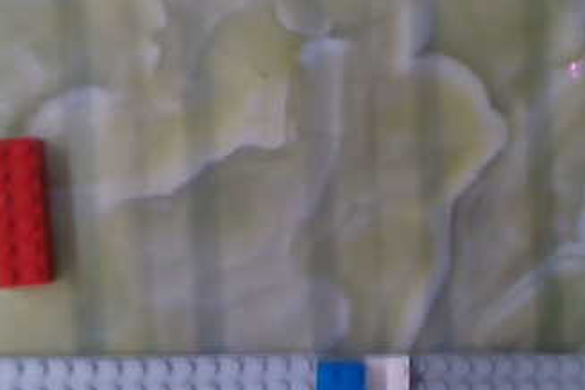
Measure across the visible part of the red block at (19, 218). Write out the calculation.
Real size: about 4.6 cm
Edges: (14, 140), (25, 284)
Apparent size = sqrt((25 - 14)^2 + (284 - 140)^2) = 144 px
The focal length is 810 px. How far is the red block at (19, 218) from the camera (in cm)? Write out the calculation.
Distance = focal length * real size / apparent size = 810 * 4.6 / 144 = 25.9 cm
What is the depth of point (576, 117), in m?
0.288
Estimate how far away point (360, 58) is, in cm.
28.1
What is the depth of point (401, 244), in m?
0.283
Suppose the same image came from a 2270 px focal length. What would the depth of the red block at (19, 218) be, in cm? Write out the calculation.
Distance = focal length * real size / apparent size = 2270 * 4.6 / 144 = 72.5 cm
